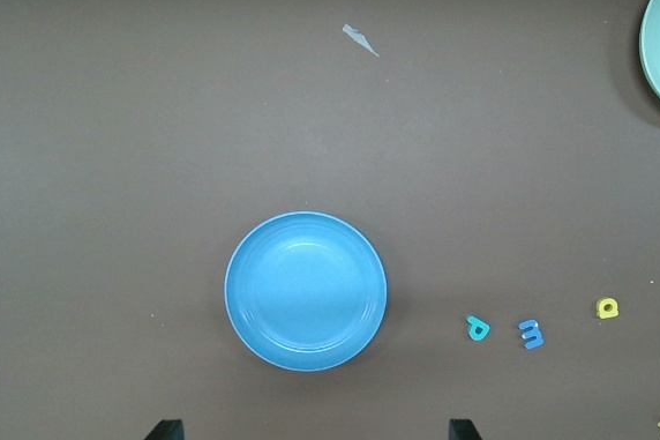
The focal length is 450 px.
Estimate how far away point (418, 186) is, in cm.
55.4
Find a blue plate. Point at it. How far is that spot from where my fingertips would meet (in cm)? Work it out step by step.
Where the fingertips would meet: pixel (318, 429), depth ≈ 16.4 cm
Blue plate: pixel (305, 278), depth ≈ 56.3 cm
Ahead = object depth - fingertip depth = 56.3 - 16.4 = 39.9 cm
Right of the fingertips ≈ -4.1 cm
Down from the fingertips ≈ -3.9 cm
Distance = √(ahead² + right² + down²) = √(39.9² + (-4.1)² + (-3.9)²) = 40.3 cm
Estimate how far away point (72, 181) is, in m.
0.56
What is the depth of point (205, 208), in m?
0.56
